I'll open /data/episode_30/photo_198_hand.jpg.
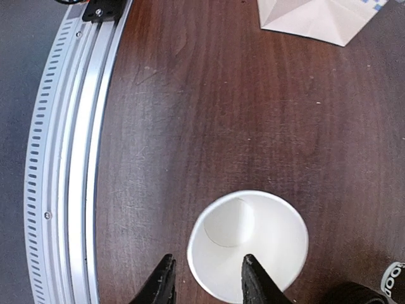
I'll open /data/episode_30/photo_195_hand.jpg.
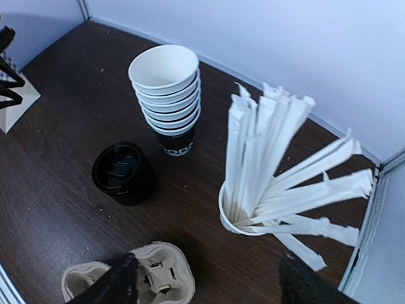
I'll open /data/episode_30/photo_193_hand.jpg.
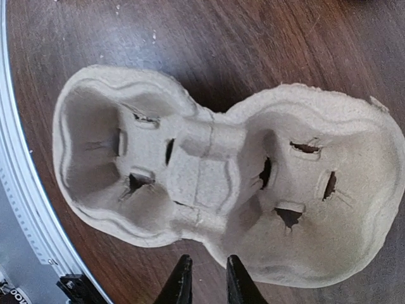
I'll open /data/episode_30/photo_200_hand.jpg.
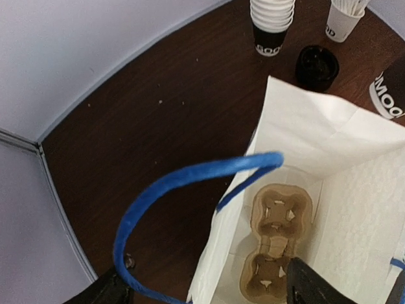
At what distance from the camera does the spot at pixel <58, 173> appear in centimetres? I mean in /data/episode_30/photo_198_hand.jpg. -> roughly 24.1 cm
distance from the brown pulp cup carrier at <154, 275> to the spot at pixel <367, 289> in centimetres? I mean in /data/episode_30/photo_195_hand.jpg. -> roughly 40.1 cm
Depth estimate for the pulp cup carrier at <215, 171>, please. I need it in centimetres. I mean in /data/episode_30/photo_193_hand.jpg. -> roughly 9.9 cm
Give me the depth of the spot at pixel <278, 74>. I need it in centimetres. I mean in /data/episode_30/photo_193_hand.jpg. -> roughly 12.4 cm
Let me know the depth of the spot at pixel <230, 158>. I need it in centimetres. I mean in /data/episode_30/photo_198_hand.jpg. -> roughly 25.4 cm
